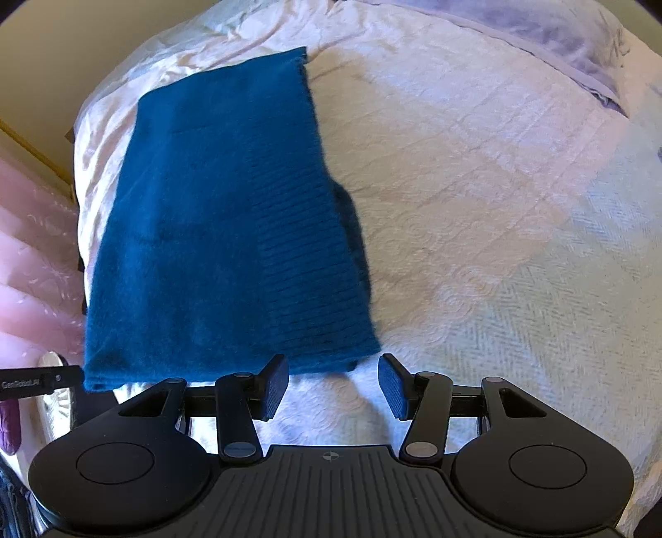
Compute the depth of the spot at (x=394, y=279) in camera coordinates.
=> 0.233 meters.
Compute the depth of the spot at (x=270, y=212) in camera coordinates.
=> 0.235 meters.
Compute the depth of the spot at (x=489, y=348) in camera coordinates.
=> 0.203 meters.
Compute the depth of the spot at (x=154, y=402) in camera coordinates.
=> 0.075 meters.
